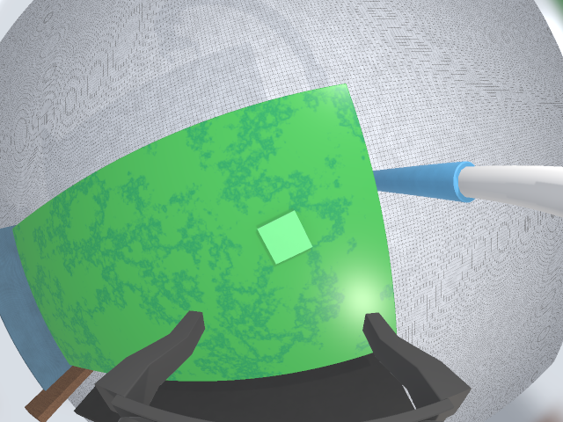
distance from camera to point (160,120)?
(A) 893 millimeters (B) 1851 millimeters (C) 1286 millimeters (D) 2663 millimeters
C
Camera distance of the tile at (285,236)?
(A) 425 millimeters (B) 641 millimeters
A
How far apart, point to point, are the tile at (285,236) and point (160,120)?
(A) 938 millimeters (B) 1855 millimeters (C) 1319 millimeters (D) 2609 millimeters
C
